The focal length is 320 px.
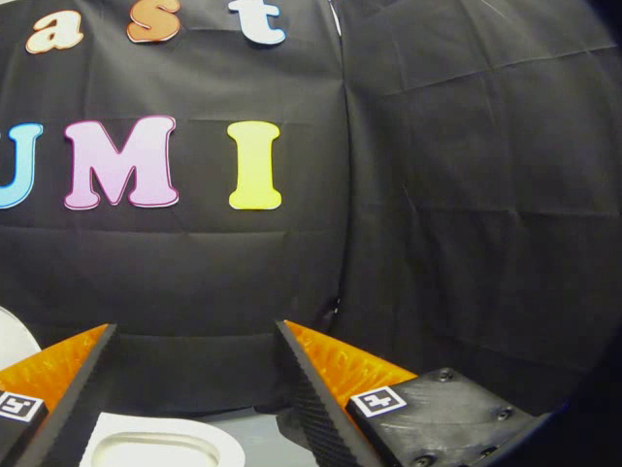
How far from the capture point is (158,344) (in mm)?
863

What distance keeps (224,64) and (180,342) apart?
106.4cm

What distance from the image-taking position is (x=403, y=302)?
2.902 feet

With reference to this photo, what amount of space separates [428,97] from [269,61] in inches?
22.51

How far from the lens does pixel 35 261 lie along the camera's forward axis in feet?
2.288

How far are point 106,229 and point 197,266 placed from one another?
0.992 feet

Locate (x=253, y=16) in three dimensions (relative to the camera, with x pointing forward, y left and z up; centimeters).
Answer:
(93.3, 13.6, 93.0)

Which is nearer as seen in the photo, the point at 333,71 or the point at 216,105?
the point at 216,105

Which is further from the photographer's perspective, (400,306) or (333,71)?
(333,71)

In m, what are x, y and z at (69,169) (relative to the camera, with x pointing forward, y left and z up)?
(0.727, 0.707, 0.214)

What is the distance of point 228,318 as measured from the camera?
3.086 ft

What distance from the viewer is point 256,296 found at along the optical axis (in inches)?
38.17

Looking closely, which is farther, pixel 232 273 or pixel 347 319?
pixel 347 319

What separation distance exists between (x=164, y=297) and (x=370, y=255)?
0.646m

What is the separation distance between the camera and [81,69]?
711 millimetres

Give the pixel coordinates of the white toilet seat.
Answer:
[161, 460]

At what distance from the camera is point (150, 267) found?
0.836m

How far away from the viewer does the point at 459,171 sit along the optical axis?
73.4 cm
